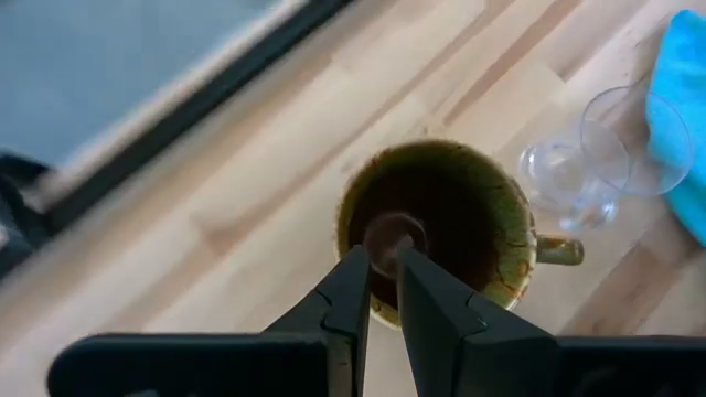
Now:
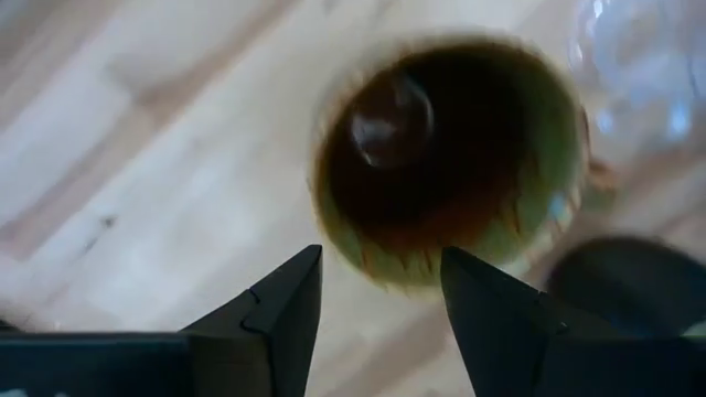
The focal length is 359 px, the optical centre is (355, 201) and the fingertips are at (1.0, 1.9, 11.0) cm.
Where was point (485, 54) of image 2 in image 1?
[437, 151]
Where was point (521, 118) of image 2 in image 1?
[484, 204]
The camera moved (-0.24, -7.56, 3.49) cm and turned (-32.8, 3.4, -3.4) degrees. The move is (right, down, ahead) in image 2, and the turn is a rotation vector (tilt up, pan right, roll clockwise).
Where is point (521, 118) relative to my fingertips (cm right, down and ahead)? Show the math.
Match in image 1: (484, 204)
Lens distortion: small
Without the rotation = (484, 204) rotated by (32.8, -3.4, 3.4) degrees = (486, -14)
Disparity in y = -14 - 118 = -132 px
Pixels from centre = -14 - 201 = -215 px
Depth = (focal length * move down - pixels from centre * move ahead) / disparity = (359 * (-7.56) - (-215) * 3.49) / (-132) = (-2714.04 - (-750.35)) / (-132) = -1963.69 / (-132) = 14.9 cm
Right of the camera = (x - centre x) * depth / focal length = (521 - 355) * 14.9 / 359 = 6.9 cm
Down from the camera = (y - centre y) * depth / focal length = (118 - 201) * 14.9 / 359 = -3.4 cm
From the fingertips = (right, down, depth) - fingertips = (6.9, -3.4, 14.9) - (1.0, 1.9, 11.0) = (5.9, -5.3, 3.9) cm
Between the fingers? no
